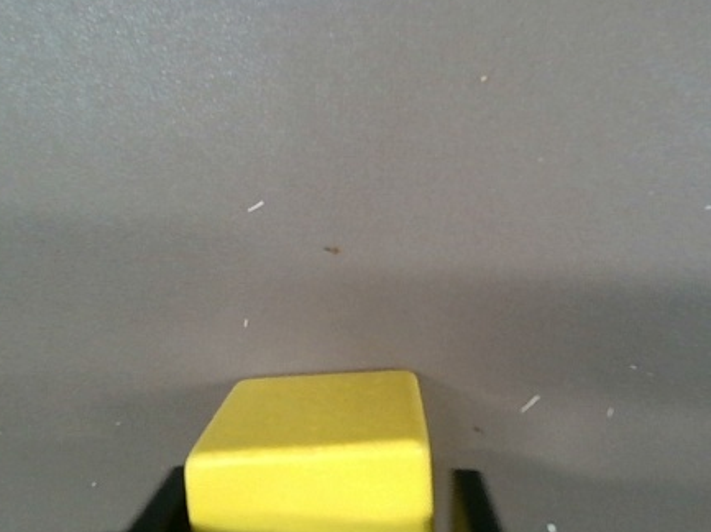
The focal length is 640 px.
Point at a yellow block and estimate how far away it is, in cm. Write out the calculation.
Position in the image: (309, 472)
Edge pixels: (190, 522), (430, 513)
Span in pixels = √((430 − 190)² + (522 − 513)²) = 240 px
True span ≈ 4.8 cm
Distance = focal length × true span / span in pixels = 640 × 4.8 / 240 = 12.8 cm
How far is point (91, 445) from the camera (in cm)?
18.1
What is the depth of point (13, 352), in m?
0.177
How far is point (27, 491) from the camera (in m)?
0.184
